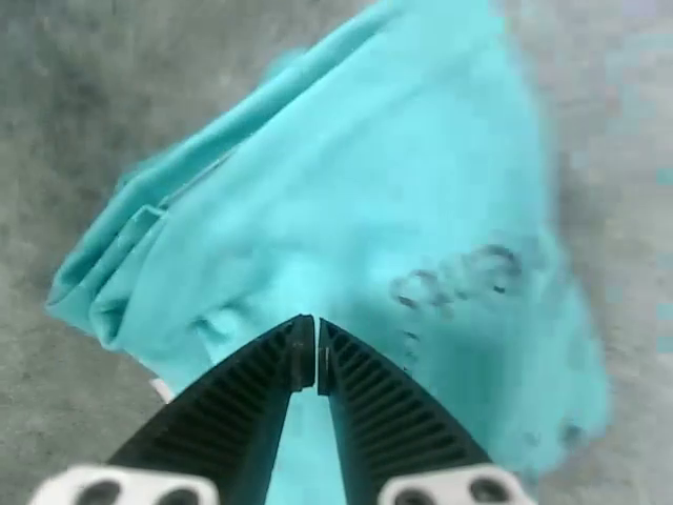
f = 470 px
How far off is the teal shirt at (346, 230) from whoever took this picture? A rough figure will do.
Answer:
15 centimeters
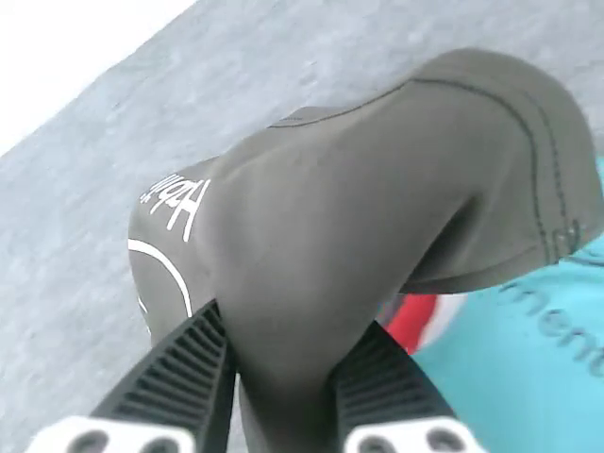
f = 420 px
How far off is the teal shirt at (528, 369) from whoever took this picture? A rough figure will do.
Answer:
20 centimeters
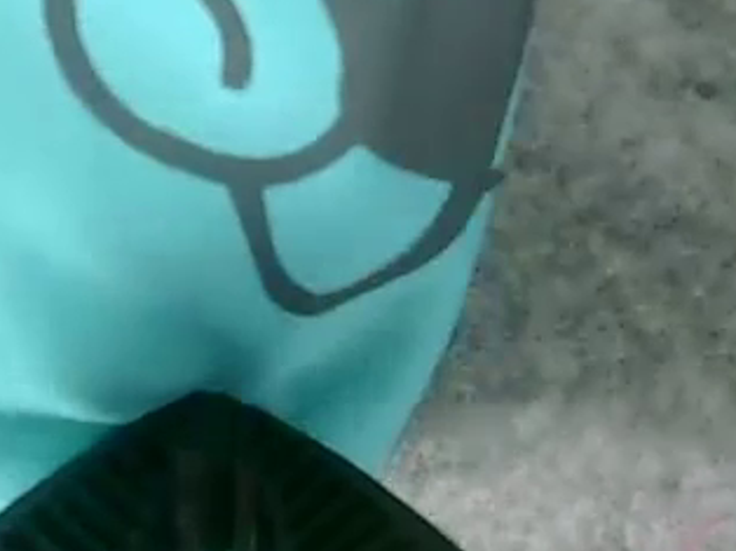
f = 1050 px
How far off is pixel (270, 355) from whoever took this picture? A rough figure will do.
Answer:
12 centimeters
